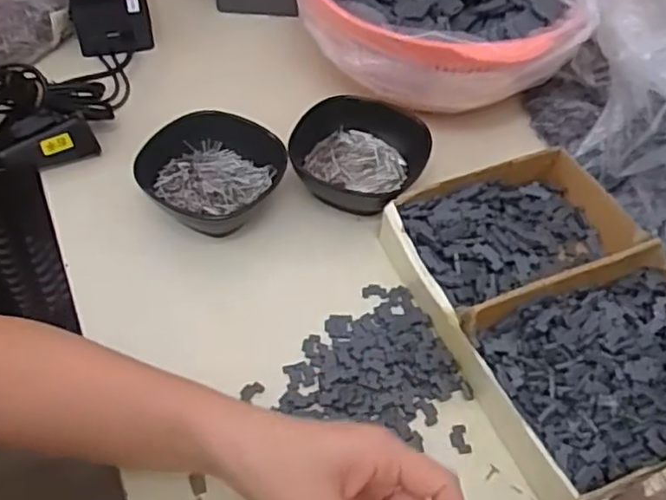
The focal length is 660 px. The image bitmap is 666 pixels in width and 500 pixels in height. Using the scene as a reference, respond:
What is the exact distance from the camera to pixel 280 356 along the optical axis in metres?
0.460

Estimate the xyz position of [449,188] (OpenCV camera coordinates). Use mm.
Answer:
(89, -47, 512)

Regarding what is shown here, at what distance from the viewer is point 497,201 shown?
1.727 feet

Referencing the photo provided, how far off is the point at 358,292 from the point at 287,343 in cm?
6.8

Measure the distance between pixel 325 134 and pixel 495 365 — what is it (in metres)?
0.250

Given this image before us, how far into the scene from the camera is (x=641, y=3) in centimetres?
48.9

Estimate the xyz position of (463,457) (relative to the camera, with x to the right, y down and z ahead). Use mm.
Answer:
(83, 132, 425)

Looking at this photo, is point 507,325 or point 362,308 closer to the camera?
point 507,325

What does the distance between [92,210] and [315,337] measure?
0.731ft

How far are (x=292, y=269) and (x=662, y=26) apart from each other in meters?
0.326

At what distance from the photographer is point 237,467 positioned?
12.52 inches

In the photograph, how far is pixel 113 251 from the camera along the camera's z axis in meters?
0.514

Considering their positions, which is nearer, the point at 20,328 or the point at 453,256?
the point at 20,328

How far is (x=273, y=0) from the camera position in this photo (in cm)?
68.7

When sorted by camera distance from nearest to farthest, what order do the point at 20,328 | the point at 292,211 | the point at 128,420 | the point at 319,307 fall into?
the point at 128,420
the point at 20,328
the point at 319,307
the point at 292,211

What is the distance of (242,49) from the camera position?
715 millimetres

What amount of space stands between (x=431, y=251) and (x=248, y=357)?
0.153 meters

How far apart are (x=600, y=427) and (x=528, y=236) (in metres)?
0.162

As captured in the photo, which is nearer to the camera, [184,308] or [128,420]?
[128,420]

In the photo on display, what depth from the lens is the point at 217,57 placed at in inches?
28.13

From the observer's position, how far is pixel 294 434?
0.320 m

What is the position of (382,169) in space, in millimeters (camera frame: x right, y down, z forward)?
(41, -67, 553)

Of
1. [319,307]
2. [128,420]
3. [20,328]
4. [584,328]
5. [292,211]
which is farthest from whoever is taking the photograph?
[292,211]
